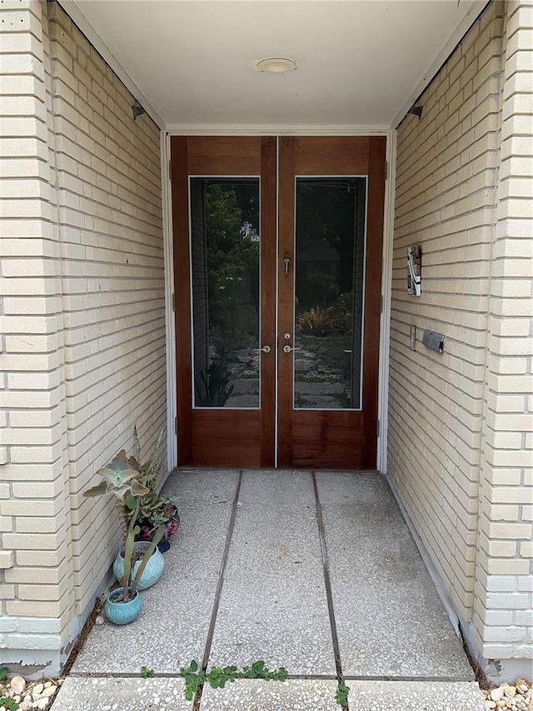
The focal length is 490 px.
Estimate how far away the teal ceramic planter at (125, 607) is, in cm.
208.6
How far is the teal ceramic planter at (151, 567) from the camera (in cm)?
230.7
